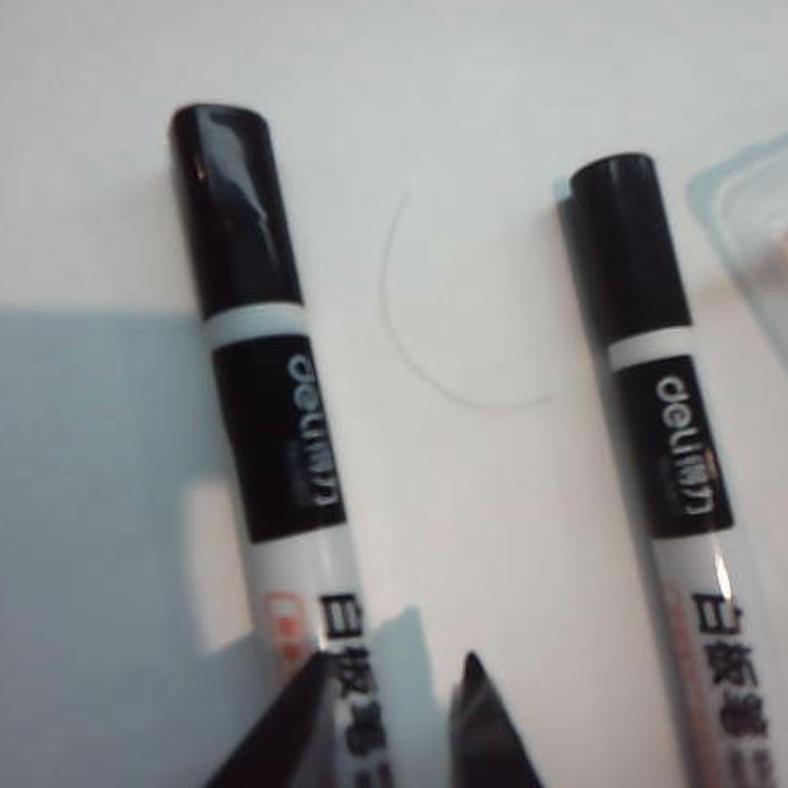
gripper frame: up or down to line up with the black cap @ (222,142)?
Up
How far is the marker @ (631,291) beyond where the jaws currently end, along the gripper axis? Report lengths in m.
Approximately 0.056 m
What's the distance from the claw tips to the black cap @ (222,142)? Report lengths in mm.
Approximately 78 mm
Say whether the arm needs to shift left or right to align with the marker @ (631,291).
Right
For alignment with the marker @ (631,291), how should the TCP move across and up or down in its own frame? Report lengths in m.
Right 0.035 m, then up 0.026 m
